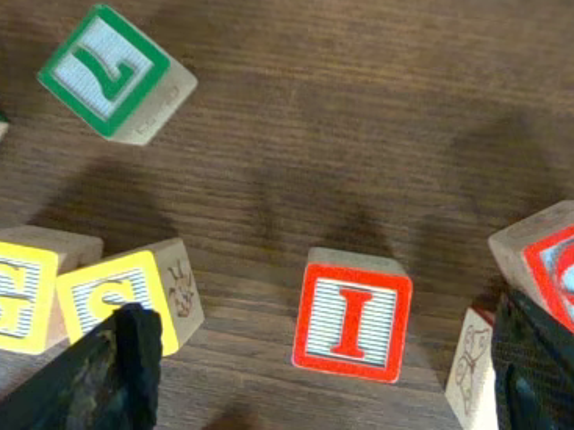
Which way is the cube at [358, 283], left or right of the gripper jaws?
right
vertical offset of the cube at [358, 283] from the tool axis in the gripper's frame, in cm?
down by 2.4
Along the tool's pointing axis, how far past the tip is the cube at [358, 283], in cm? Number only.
4.0
